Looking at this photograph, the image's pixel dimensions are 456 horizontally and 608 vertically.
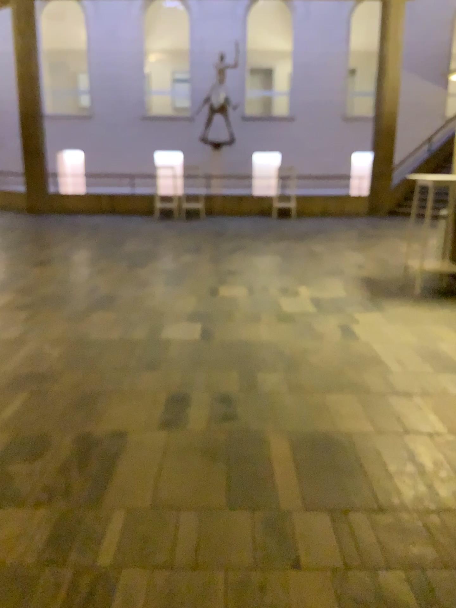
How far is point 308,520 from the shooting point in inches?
78.8

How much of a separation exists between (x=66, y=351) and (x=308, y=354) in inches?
68.3

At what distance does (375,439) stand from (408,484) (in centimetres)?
37

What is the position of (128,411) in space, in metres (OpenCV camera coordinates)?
(-0.55, 0.63, 2.85)

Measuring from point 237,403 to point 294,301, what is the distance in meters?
2.16

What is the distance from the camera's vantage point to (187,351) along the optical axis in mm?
3738

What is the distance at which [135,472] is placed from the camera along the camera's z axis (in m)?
2.29

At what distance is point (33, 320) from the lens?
4.36 m

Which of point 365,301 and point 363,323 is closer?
point 363,323

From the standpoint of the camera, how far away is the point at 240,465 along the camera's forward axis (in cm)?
235

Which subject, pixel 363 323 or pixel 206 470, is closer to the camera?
pixel 206 470

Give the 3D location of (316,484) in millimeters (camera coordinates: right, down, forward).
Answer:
(382, 805, 2221)

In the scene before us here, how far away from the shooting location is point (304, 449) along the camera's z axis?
2.49 metres

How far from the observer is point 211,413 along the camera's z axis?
9.31 ft

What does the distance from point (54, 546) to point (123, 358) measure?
5.88 feet

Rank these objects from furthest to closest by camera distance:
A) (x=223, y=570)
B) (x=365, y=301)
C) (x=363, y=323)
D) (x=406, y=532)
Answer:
(x=365, y=301), (x=363, y=323), (x=406, y=532), (x=223, y=570)

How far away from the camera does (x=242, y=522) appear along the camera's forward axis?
198cm

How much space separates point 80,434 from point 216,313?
2.17 meters

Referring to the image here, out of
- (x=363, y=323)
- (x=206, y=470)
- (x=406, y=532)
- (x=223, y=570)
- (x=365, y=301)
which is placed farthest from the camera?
(x=365, y=301)

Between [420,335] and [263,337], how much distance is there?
1.26 meters

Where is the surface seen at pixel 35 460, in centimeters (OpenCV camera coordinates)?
(-88, 75, 238)

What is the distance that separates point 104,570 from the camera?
5.73 ft

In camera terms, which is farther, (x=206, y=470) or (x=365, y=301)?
(x=365, y=301)
